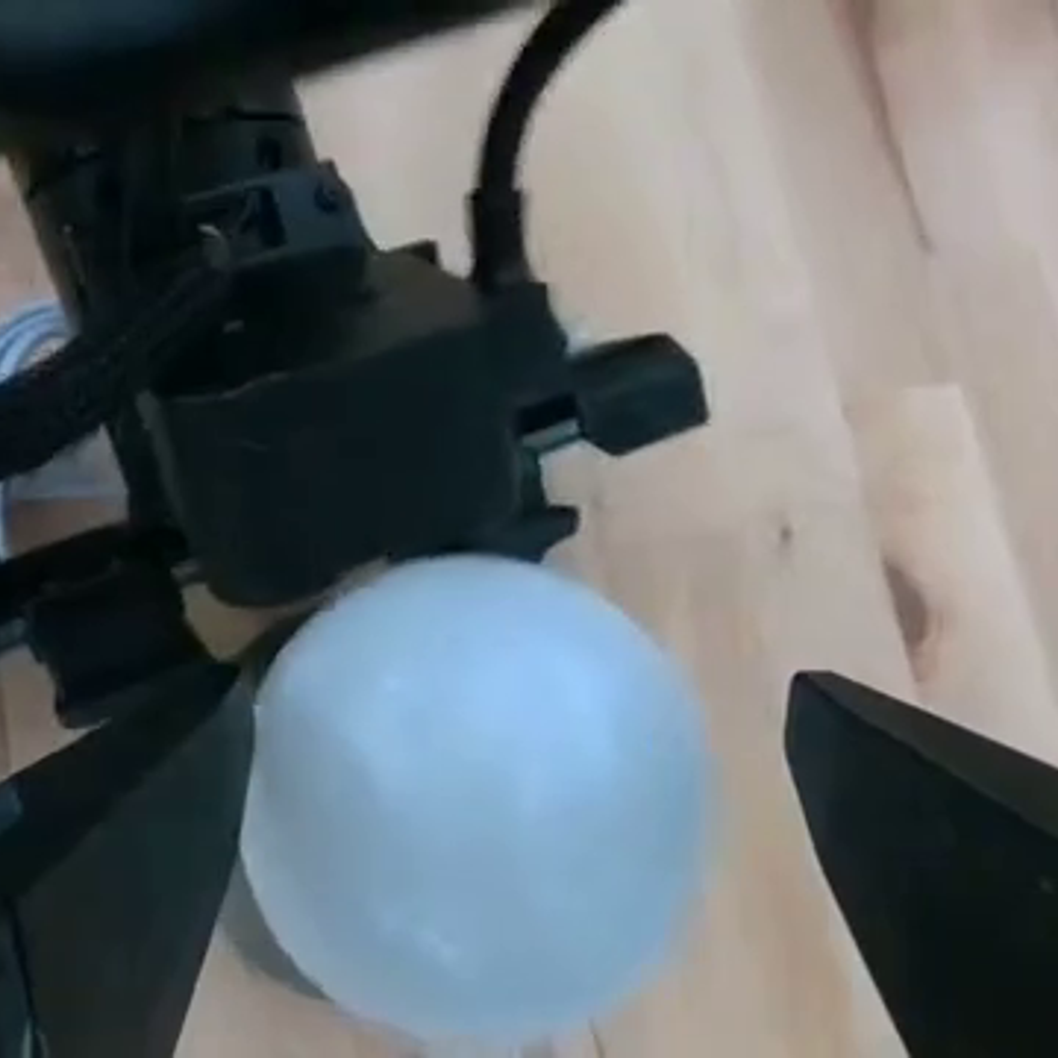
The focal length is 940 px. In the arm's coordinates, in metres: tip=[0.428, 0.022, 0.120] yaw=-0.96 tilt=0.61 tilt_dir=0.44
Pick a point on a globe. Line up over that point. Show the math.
Globe: at (518, 721)
Spot straight below the gripper: (510, 685)
Offset right in the picture: about 0.001 m
Offset up in the picture: about -0.004 m
Picture right, in the arm's axes = (cos(yaw), sin(yaw)) = (cos(-0.96), sin(-0.96)) = (0.574, -0.819)
Picture up, in the arm's axes = (-sin(yaw), cos(yaw)) = (0.819, 0.574)
Move = offset right * picture right + offset up * picture up = 0.001 * (0.574, -0.819) + (-0.004) * (0.819, 0.574) = (-0.003, -0.003) m
Target = tip + move = (0.428, 0.022) + (-0.003, -0.003) = (0.425, 0.019) m
Distance to move = sqrt((-0.003)^2 + (-0.003)^2) = 0.004 m
Lined up before the move (within 0.02 m)? 0.004 < 0.02, so yes
